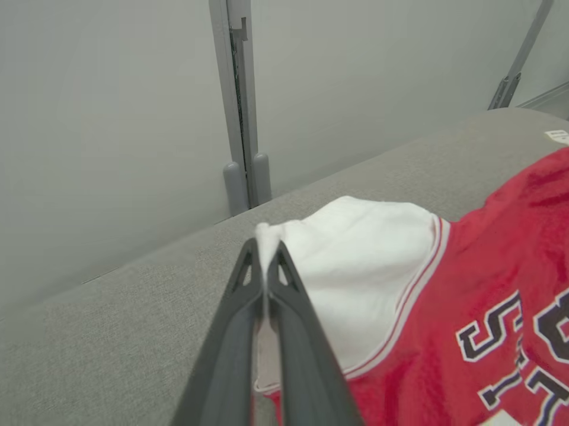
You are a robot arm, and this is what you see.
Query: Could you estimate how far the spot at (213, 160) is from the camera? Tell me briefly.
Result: The depth of the spot at (213, 160) is 606 mm.
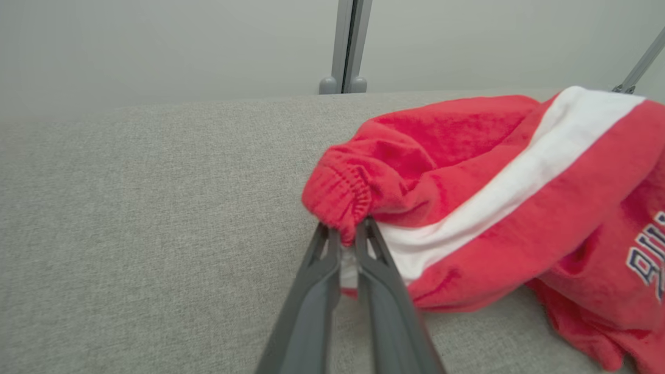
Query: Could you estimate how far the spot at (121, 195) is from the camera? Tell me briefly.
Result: The depth of the spot at (121, 195) is 205 mm.
